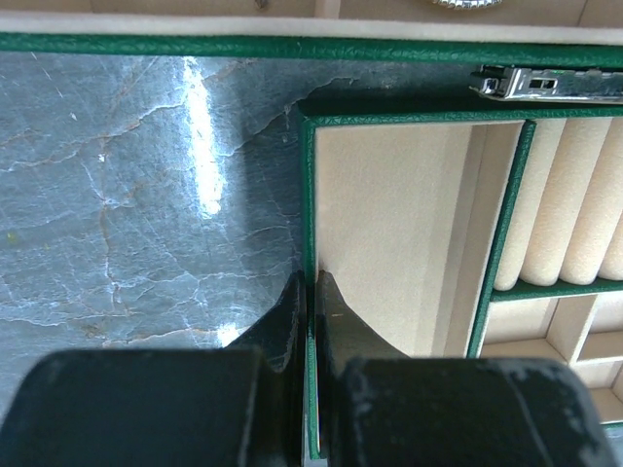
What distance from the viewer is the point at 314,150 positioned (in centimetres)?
11.0

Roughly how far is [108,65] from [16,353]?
0.128 metres

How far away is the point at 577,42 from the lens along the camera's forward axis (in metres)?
0.065

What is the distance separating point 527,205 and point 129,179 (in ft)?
0.452

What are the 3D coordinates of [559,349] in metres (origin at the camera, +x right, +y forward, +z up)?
(0.112, 0.175, -0.053)

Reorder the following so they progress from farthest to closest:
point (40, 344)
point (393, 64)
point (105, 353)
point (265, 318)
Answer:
point (40, 344) → point (393, 64) → point (265, 318) → point (105, 353)

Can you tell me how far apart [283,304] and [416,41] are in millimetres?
74

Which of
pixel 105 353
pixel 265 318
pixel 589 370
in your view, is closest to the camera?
pixel 105 353

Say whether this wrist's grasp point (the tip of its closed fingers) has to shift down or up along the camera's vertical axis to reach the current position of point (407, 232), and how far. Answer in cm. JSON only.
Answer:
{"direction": "up", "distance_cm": 2.0}

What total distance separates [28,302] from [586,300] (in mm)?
226

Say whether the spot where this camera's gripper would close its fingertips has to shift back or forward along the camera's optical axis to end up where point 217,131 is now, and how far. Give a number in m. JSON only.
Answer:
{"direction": "back", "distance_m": 0.023}

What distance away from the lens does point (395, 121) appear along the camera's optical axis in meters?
0.108

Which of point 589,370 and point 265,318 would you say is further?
point 589,370

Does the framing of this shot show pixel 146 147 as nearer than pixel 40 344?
Yes

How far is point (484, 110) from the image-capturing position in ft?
0.355

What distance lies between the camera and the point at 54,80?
11.4 cm

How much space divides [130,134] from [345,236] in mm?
80

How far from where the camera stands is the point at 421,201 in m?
0.136

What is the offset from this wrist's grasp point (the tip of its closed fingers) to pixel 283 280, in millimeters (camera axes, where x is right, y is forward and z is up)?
(-12, 6, 0)

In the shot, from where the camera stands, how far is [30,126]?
120 millimetres

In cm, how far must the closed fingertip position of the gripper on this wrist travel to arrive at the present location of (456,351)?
7.1

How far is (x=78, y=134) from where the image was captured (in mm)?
122

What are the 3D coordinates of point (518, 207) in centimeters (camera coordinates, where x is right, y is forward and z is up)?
(7.0, 13.2, 0.9)

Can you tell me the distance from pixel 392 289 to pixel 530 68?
9.9 centimetres

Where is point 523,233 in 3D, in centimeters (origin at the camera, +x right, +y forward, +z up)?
(7.4, 13.7, 0.0)

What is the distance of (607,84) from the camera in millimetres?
73

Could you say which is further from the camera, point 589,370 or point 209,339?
point 589,370
